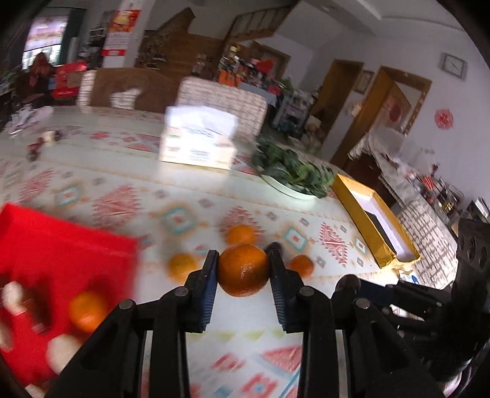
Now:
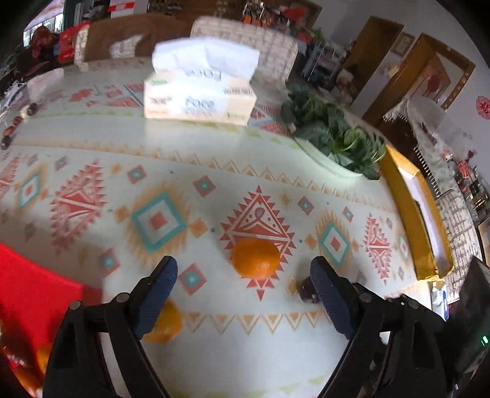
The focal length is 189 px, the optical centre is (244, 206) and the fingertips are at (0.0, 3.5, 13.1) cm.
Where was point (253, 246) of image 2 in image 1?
[239, 236]
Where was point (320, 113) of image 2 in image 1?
[279, 156]
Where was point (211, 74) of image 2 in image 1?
[206, 133]
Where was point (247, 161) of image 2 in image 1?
[231, 190]
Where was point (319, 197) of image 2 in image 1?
[281, 211]
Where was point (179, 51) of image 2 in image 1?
[184, 115]
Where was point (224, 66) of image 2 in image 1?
[214, 128]
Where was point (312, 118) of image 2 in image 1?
[274, 161]
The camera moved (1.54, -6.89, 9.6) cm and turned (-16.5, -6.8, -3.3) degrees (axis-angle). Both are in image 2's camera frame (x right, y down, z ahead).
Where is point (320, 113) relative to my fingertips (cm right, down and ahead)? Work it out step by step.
Match in image 1: (279, 156)
Lens distortion: too large to triangulate
Estimated depth ≈ 24.1 cm
Right of the camera ≈ 11.5 cm
Down from the camera ≈ -14.0 cm
Offset = (right, down, depth) - fingertips = (11.5, -14.0, 24.1) - (0.0, 3.5, 13.1) = (11.5, -17.5, 11.0) cm
Between the fingers? no
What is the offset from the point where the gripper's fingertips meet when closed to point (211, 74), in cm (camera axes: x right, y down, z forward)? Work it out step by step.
Match in image 1: (206, 133)
Lens distortion: too large to triangulate
Estimated depth ≈ 18.6 cm
Right of the camera ≈ -3.9 cm
Down from the camera ≈ -16.1 cm
Offset = (right, down, depth) - fingertips = (-3.9, -16.1, 18.6) - (0.0, 3.5, 13.1) = (-3.9, -19.6, 5.5) cm
Between the fingers? no
